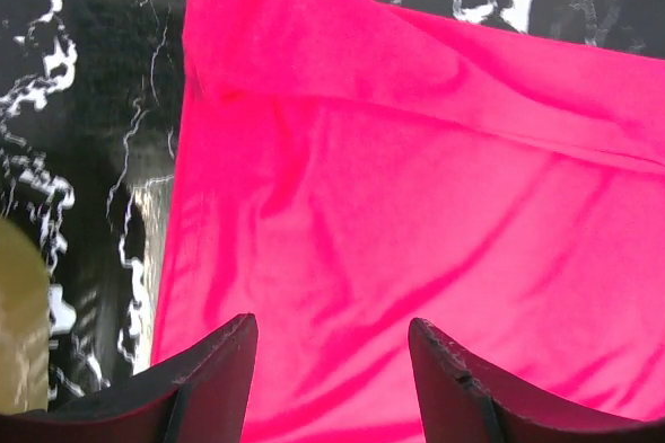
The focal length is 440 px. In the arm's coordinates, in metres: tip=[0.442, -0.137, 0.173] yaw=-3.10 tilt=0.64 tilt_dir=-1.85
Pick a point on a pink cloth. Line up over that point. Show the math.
Pink cloth: at (390, 165)
Going straight down, the gripper lands at: (280, 236)
Error right in the image ≈ 0.075 m
Error up in the image ≈ 0.048 m
Image right, in the arm's axes = (cos(yaw), sin(yaw)) = (cos(-3.10), sin(-3.10)) = (-0.999, -0.042)
Image up, in the arm's axes = (-sin(yaw), cos(yaw)) = (0.042, -0.999)
Move = error right · image right + error up · image up = 0.075 · (-0.999, -0.042) + 0.048 · (0.042, -0.999) = (-0.073, -0.051) m
Target = tip + move = (0.442, -0.137) + (-0.073, -0.051) = (0.369, -0.188) m
Distance to move = √((-0.073)² + (-0.051)²) = 0.089 m
Lined up already (within 0.02 m)? 0.089 ≥ 0.02, so no
